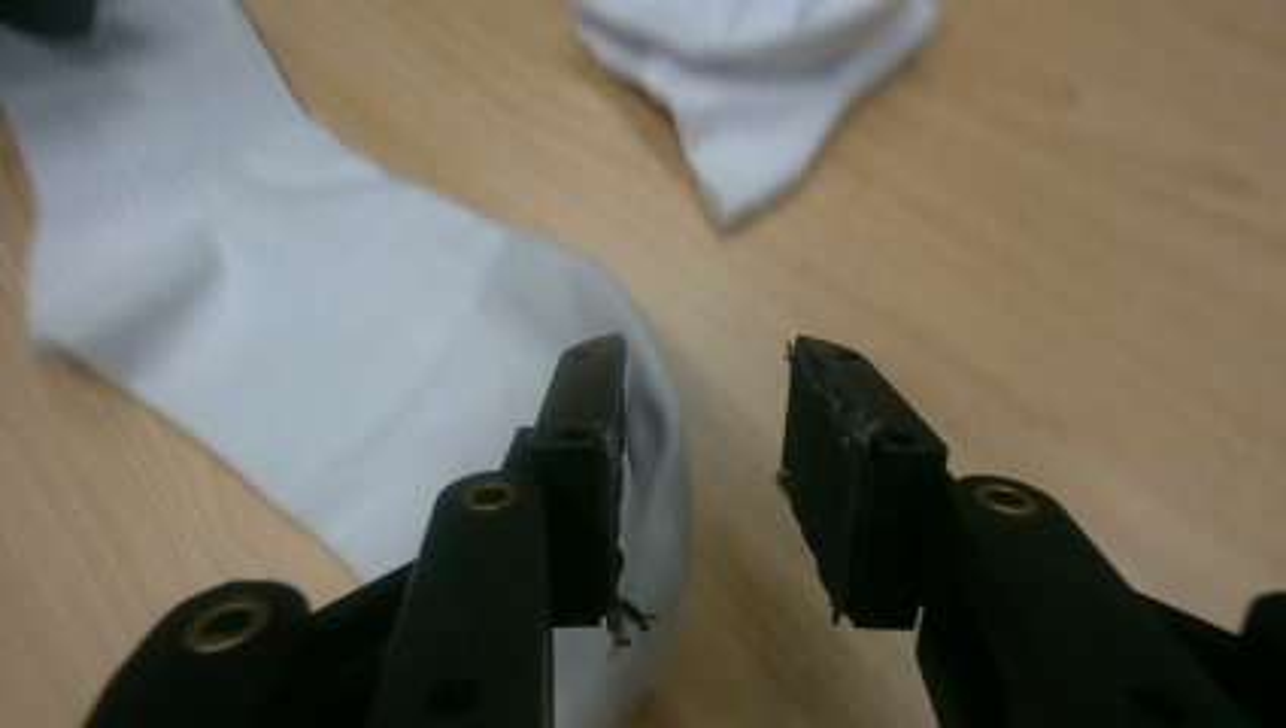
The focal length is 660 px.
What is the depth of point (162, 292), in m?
0.161
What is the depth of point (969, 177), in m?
0.177
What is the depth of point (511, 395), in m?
0.150
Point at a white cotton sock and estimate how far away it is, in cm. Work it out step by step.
Pixel: (329, 316)
Edges: (233, 465), (429, 195)
Apparent size = sqrt((429 - 233)^2 + (465 - 195)^2) = 334 px
Actual size ≈ 8.0 cm
Distance from the camera = focal length * actual size / apparent size = 660 * 8.0 / 334 = 15.8 cm
